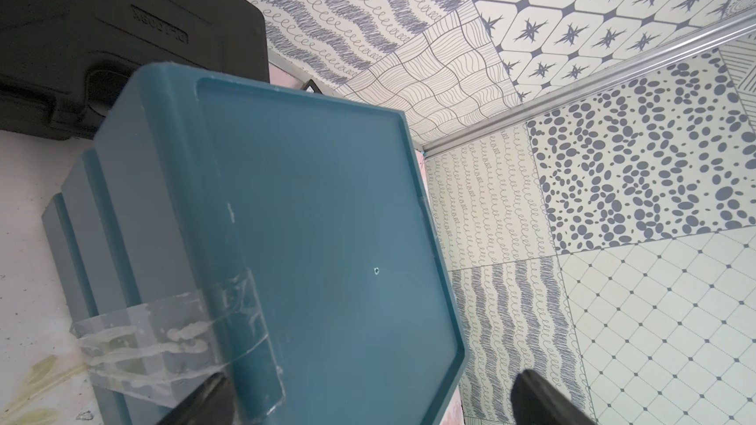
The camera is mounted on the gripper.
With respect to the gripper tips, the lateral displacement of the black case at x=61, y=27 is 21.9 cm left.
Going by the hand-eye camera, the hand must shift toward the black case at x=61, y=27 up.
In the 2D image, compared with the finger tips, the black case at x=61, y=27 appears higher.
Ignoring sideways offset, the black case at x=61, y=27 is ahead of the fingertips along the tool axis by 18.0 cm.
